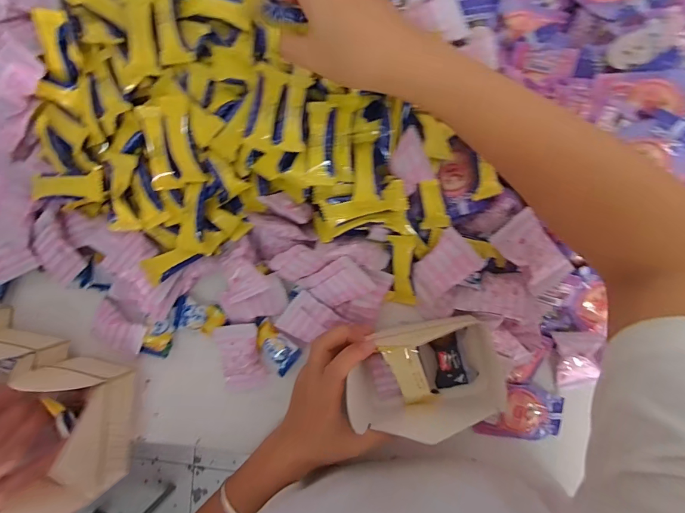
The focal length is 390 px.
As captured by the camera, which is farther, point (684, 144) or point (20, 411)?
point (20, 411)

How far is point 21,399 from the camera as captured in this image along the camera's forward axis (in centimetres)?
33.1

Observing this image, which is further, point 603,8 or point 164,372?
point 164,372

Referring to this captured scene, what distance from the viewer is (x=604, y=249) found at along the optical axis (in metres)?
0.230

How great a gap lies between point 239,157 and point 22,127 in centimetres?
20.1

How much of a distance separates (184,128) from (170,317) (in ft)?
0.587

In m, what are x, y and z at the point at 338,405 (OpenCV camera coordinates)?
(-0.003, 0.115, 0.298)

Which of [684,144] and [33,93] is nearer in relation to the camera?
[684,144]

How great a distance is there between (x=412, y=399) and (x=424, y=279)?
4.12 inches

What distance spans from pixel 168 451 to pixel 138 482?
11.0 cm

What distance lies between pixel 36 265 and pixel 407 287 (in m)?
0.360

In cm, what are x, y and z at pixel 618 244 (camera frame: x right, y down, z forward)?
(15.9, -0.7, 22.3)

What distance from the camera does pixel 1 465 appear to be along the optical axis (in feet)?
1.012

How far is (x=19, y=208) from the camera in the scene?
359 mm

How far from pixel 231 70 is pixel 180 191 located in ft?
0.369

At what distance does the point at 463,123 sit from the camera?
9.64 inches

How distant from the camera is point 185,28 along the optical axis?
319 mm

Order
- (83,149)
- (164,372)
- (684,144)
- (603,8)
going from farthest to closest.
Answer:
(164,372) → (83,149) → (603,8) → (684,144)

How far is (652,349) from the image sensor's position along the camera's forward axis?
0.196m

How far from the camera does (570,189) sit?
235 millimetres

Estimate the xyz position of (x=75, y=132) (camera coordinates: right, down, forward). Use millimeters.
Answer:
(-232, -107, 336)

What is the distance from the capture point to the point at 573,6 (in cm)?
32.0

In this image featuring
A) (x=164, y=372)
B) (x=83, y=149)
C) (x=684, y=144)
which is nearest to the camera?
(x=684, y=144)
